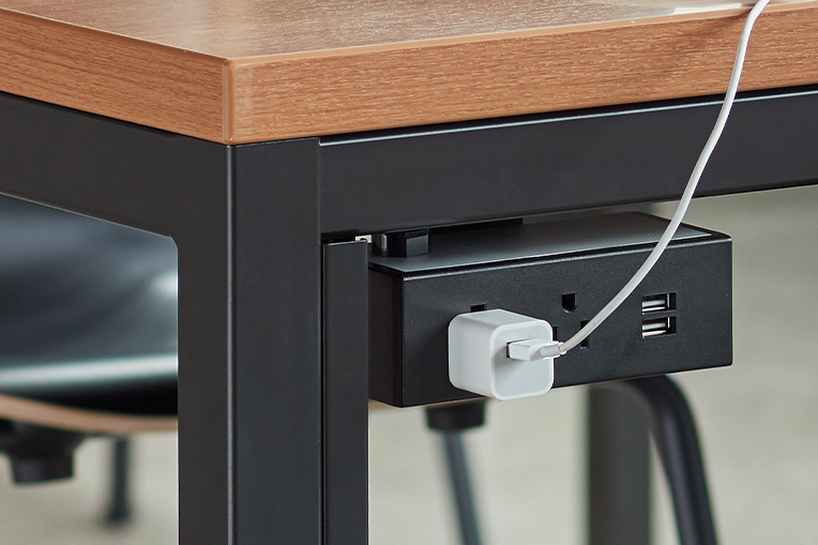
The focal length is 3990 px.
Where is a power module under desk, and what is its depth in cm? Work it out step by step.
Pixel: (548, 293)
Edge pixels: (369, 308), (729, 287)
Span in pixels = √((729 − 369)² + (308 − 287)²) = 361 px
Real span ≈ 11.6 cm
Distance = focal length × real span / span in pixels = 3990 × 11.6 / 361 = 128.2 cm
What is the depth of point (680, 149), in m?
1.274
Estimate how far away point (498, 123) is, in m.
1.241
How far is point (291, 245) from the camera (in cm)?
122.2
